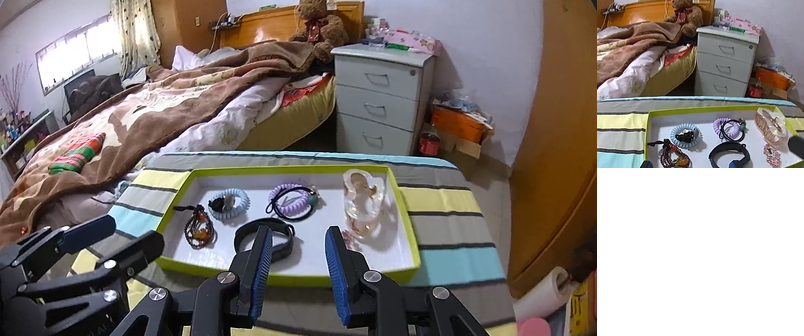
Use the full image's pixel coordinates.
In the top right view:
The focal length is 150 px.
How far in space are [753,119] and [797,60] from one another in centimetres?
121.7

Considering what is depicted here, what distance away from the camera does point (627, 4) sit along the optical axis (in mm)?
1570

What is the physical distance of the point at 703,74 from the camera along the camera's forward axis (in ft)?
3.631

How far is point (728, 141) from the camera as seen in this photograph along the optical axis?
0.234 meters

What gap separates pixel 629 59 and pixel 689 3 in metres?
0.704

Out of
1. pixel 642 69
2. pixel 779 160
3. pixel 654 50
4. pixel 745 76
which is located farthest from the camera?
pixel 745 76

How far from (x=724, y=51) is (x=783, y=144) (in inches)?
31.31

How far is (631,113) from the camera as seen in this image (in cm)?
30.0

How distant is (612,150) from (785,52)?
4.706 ft

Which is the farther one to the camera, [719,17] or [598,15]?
[598,15]

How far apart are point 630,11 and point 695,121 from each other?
1841 mm

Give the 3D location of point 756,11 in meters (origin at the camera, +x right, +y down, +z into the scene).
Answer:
(0.488, -0.675, 1.198)

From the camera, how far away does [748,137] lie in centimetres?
26.8

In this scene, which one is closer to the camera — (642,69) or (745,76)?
(642,69)

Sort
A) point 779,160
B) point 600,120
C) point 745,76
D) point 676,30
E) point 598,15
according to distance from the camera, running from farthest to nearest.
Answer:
point 598,15
point 676,30
point 745,76
point 600,120
point 779,160

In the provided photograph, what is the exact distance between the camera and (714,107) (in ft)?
0.958

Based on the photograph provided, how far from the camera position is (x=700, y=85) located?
115.6 centimetres

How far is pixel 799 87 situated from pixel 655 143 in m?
1.481

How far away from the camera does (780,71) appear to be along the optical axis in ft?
3.955

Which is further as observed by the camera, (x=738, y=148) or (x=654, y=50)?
(x=654, y=50)

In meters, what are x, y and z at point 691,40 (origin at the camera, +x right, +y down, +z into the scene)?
(-0.058, -0.328, 1.116)

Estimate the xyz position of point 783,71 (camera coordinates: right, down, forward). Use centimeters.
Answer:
(73.4, -15.1, 123.2)

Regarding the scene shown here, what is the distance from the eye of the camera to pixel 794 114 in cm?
36.2
